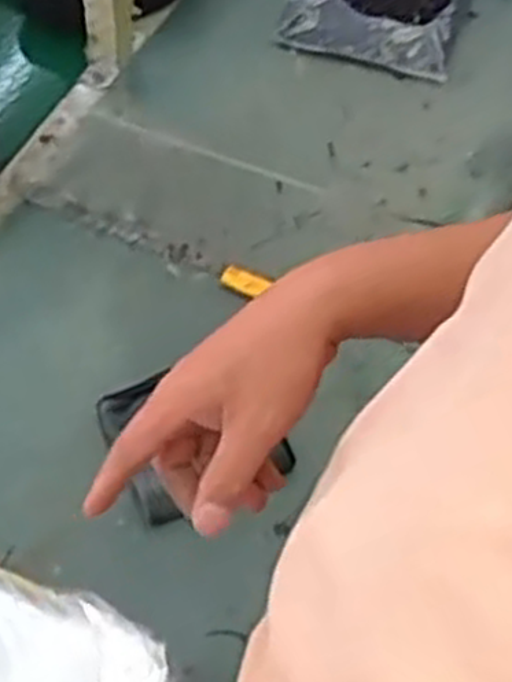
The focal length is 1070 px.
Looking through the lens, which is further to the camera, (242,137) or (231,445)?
(242,137)

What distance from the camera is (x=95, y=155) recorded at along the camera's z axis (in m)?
1.180

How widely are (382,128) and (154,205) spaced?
0.917 ft

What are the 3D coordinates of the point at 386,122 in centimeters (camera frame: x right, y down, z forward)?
(14.6, -24.7, 123.1)

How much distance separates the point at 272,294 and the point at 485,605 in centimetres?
31.9

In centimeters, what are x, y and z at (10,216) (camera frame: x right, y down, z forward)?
(-26.2, -13.3, 112.0)

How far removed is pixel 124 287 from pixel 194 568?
1.040 feet

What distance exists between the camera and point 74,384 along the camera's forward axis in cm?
103.1

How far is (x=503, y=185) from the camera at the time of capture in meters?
1.172

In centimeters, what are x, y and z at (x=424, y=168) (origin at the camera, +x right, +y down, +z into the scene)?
(18.3, -18.9, 119.4)

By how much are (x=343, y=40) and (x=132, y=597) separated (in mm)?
717

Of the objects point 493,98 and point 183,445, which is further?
point 493,98

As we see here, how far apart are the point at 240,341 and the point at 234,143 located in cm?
67.7

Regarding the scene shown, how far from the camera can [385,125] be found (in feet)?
4.026

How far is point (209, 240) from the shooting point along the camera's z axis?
1.119 meters

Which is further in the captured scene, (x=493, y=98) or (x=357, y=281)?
(x=493, y=98)

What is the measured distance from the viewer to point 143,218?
1132 mm

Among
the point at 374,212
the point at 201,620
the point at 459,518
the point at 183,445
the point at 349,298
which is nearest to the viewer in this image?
the point at 459,518

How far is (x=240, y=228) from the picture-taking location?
1127 millimetres

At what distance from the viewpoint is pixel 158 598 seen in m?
0.902

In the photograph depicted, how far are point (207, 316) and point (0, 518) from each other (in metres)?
0.291

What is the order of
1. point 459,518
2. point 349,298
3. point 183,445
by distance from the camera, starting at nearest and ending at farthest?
point 459,518 → point 349,298 → point 183,445

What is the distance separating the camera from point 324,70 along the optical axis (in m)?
1.271
